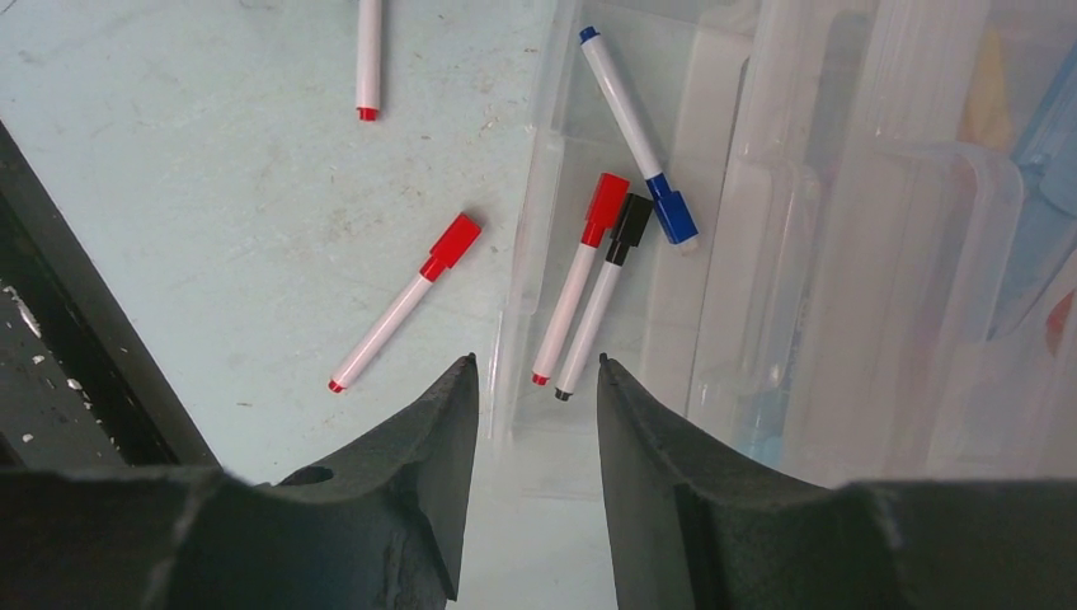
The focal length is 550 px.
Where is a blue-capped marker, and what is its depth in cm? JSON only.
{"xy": [671, 209], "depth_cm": 25.7}
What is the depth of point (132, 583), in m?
0.030
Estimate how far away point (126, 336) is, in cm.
25.4
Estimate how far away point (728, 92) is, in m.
0.266
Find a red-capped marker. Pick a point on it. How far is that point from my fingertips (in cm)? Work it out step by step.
Where the fingertips would meet: pixel (537, 367), depth ≈ 14.9 cm
Red-capped marker: pixel (461, 234), depth ≈ 25.4 cm
Forward = object depth − fingertip depth = 25.4 − 14.9 = 10.5 cm
Right of the fingertips ≈ -3.6 cm
Down from the fingertips ≈ -5.0 cm
Straight-line distance = √(forward² + right² + down²) = √(10.5² + (-3.6)² + (-5.0)²) = 12.2 cm
